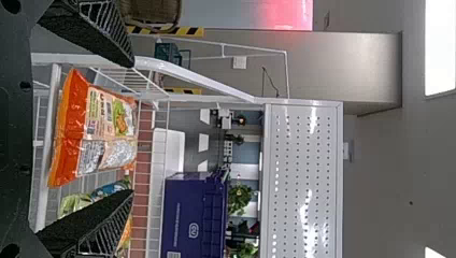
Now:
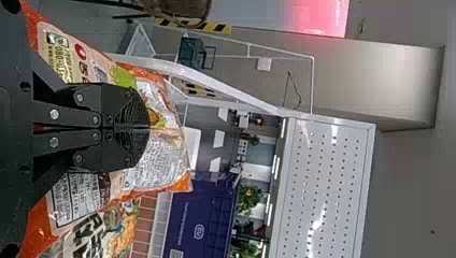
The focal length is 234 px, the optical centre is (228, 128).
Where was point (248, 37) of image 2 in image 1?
[222, 37]
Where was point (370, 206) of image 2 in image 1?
[354, 188]
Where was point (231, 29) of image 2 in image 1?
[204, 31]
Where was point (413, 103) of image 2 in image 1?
[381, 86]
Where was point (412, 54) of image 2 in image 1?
[374, 40]
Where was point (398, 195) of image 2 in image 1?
[378, 173]
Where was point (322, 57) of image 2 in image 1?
[293, 51]
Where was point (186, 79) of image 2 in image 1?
[166, 72]
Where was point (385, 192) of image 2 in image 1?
[366, 173]
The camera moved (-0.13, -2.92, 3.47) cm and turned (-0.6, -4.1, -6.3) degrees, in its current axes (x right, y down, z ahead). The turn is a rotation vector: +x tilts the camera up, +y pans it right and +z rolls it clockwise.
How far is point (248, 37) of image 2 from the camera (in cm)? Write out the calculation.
Same point in image 1: (222, 37)
Lens distortion: small
With the camera's turn undone = (222, 37) rotated by (0.6, 4.1, 6.3) degrees = (249, 35)
Shift in y = 35 - 37 = -2 px, too small to triangulate
Estimated depth: about 229.7 cm
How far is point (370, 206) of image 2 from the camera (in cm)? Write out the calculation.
Same point in image 1: (354, 188)
Lens distortion: small
With the camera's turn undone = (354, 188) rotated by (0.6, 4.1, 6.3) degrees = (368, 203)
Shift in y = 203 - 206 = -3 px, too small to triangulate
Estimated depth: about 269.2 cm
